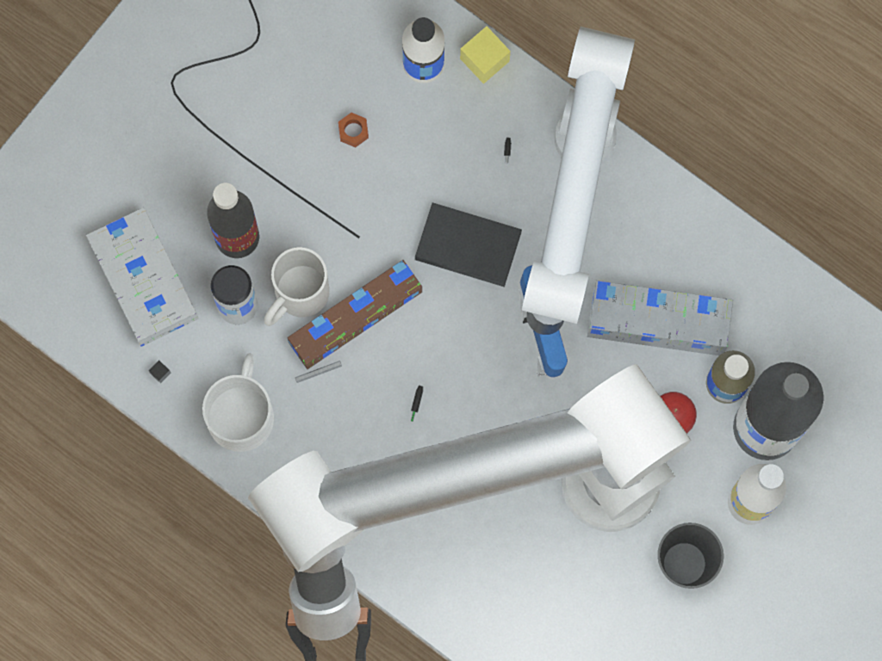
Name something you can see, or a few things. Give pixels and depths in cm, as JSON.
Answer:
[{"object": "box", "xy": [660, 318], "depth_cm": 371.5}, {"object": "cube", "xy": [485, 55], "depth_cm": 380.0}]

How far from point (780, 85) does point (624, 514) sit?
113.5cm

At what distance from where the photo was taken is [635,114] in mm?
4571

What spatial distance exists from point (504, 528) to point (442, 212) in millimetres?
430

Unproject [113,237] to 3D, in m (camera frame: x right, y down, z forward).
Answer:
(-0.433, -0.123, 3.756)

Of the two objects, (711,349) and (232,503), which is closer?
(711,349)

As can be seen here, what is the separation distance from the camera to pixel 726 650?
3.692 m

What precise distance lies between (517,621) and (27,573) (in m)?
1.034

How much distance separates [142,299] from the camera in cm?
373.9

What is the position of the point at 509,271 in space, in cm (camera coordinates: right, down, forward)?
(9.1, -7.9, 378.9)

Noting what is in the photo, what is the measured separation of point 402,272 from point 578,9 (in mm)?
1003

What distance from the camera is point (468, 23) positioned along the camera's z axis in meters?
3.858

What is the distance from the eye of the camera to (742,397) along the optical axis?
374.6 centimetres

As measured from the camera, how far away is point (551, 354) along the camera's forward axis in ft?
11.492

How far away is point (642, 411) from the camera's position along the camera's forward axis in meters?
3.203

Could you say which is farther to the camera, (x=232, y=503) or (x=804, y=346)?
(x=232, y=503)

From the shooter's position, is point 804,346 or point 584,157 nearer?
point 584,157

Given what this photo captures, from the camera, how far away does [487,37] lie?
3.805 meters
